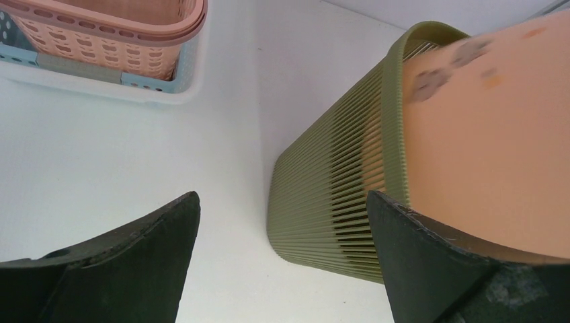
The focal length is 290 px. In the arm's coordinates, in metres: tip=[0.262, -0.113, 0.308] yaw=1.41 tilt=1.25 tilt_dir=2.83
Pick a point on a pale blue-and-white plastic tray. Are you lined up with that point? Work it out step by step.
Pale blue-and-white plastic tray: at (145, 91)
Where the gripper would land if lowered vertically: (195, 238)
Gap right in the image: about -0.088 m
Gap up in the image: about 0.154 m
Image right, in the arm's axes = (cos(yaw), sin(yaw)) = (cos(1.41), sin(1.41)) = (0.160, 0.987)
Image up, in the arm's axes = (-sin(yaw), cos(yaw)) = (-0.987, 0.160)
Move = gap right * image right + gap up * image up = -0.088 * (0.160, 0.987) + 0.154 * (-0.987, 0.160) = (-0.166, -0.062) m
New position = tip + move = (0.262, -0.113) + (-0.166, -0.062) = (0.096, -0.175) m
Distance to move = sqrt((-0.166)^2 + (-0.062)^2) = 0.177 m
Lined up (within 0.02 m)? 0.177 >= 0.02, so no
